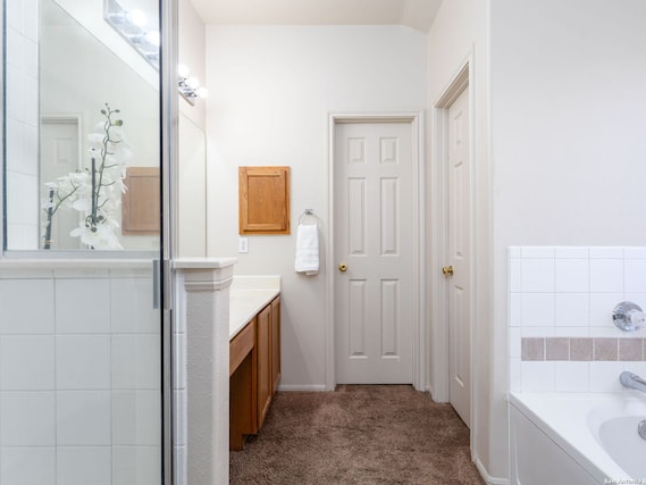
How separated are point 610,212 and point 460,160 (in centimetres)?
89

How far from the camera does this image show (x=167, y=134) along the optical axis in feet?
3.53

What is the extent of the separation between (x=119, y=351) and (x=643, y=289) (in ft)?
6.56

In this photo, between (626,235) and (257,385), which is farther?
(257,385)

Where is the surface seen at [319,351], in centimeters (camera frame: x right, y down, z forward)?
(-2, 80, 286)

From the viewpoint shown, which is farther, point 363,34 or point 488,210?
point 363,34

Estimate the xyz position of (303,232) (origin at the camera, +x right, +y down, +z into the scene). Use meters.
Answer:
(-0.14, -0.07, 2.79)

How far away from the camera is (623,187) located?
64.6 inches

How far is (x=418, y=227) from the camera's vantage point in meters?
2.83

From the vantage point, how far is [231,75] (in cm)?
287

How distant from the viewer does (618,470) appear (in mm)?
1057

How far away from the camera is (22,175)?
0.95 meters

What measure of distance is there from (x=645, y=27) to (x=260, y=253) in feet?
8.10

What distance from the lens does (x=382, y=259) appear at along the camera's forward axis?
9.64ft

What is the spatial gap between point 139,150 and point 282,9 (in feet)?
6.95

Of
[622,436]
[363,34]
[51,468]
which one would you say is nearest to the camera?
[51,468]

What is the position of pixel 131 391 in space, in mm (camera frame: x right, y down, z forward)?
(-499, 388, 1033)

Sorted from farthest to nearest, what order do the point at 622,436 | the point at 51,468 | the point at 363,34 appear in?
the point at 363,34
the point at 622,436
the point at 51,468

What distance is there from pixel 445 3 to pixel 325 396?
2.70 meters

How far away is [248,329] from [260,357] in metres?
0.30

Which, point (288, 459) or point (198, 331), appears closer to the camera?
point (198, 331)

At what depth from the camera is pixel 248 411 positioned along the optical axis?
6.71 feet

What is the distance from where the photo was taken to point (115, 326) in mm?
1006
